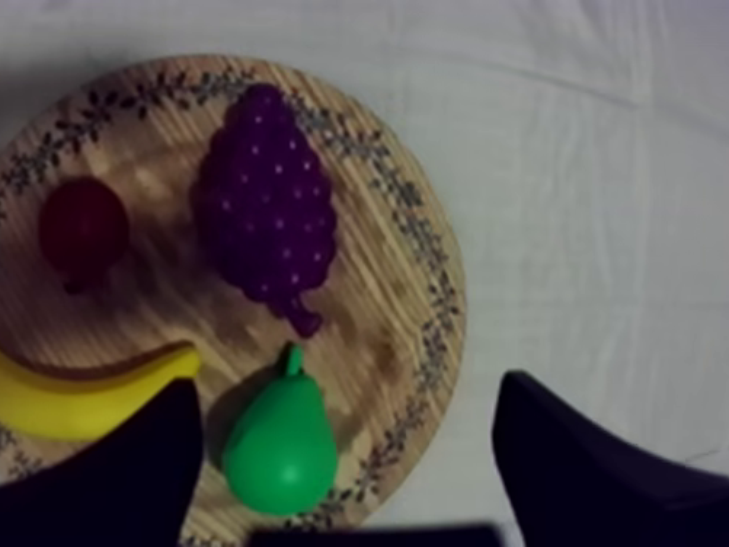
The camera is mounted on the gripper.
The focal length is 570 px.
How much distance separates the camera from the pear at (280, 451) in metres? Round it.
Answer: 0.29
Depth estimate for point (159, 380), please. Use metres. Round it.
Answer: 0.29
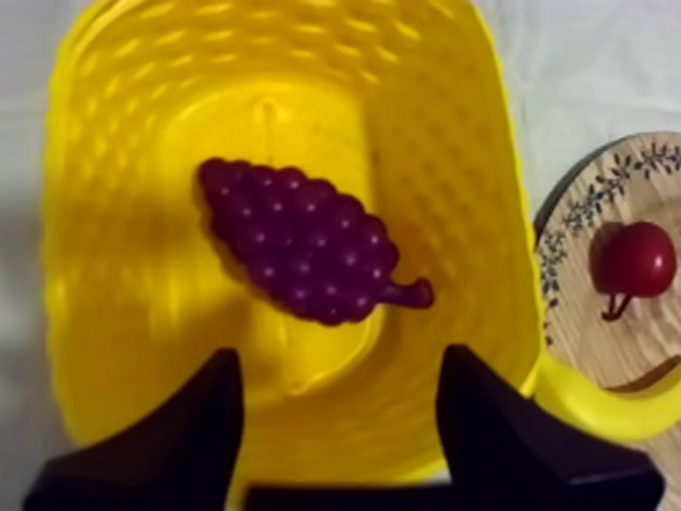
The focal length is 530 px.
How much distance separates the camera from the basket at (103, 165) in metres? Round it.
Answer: 0.23
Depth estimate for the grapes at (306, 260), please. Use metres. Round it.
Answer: 0.25
